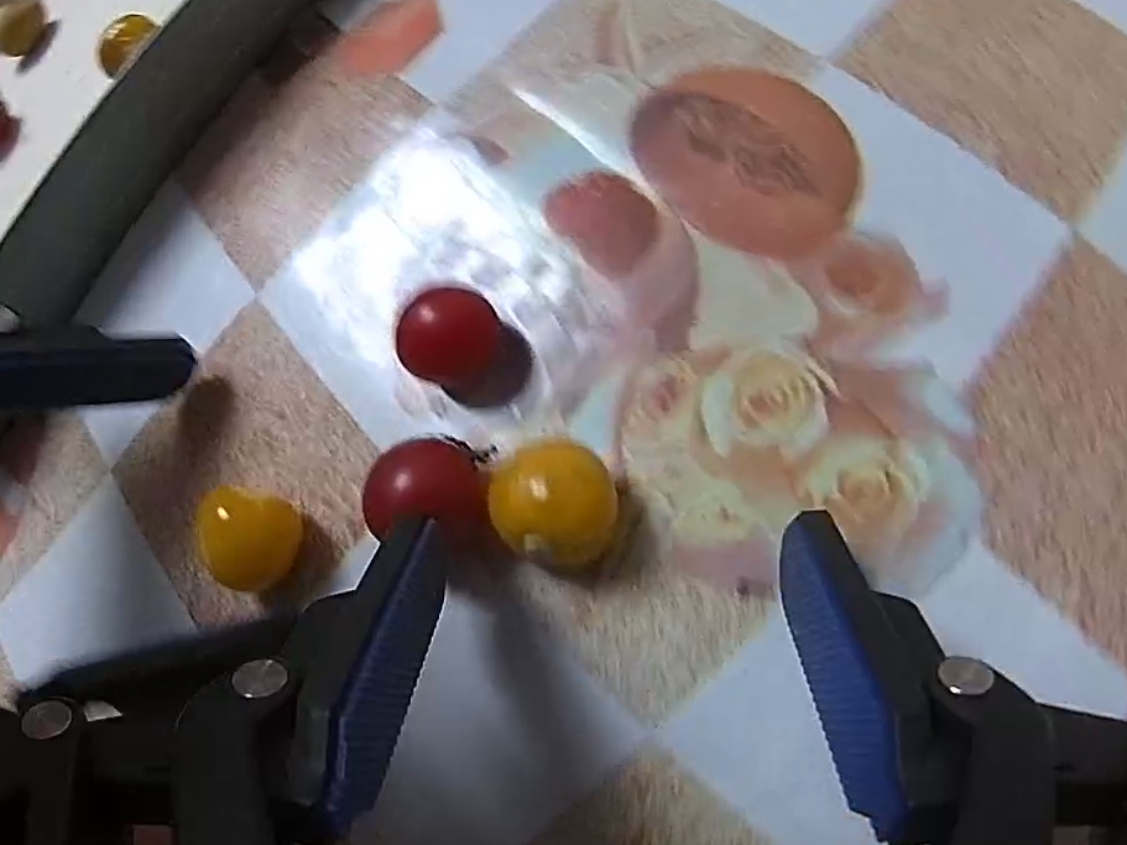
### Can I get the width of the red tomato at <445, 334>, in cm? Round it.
2cm

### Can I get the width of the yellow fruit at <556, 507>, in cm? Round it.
2cm

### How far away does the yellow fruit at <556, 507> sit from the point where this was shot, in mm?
119mm

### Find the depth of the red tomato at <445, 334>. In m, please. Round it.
0.14m

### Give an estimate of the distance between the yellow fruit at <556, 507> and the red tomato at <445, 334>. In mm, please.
40mm

